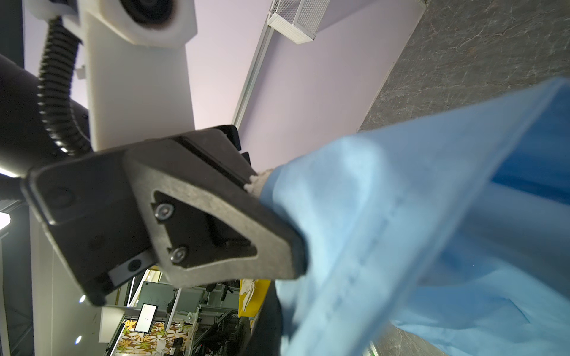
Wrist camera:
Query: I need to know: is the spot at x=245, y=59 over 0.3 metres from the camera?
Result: yes
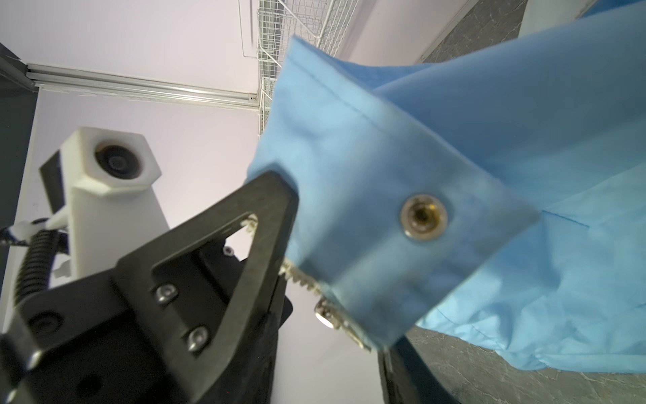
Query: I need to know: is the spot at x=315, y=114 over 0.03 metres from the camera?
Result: yes
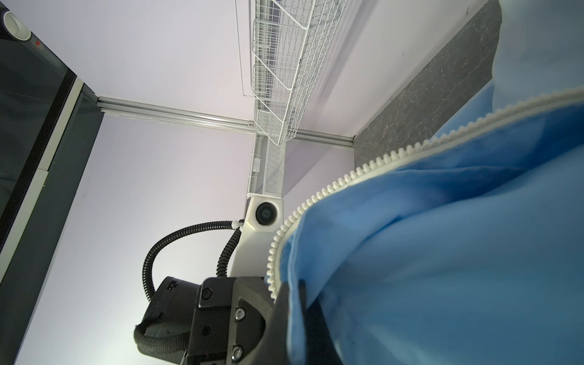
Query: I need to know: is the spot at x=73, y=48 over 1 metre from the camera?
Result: no
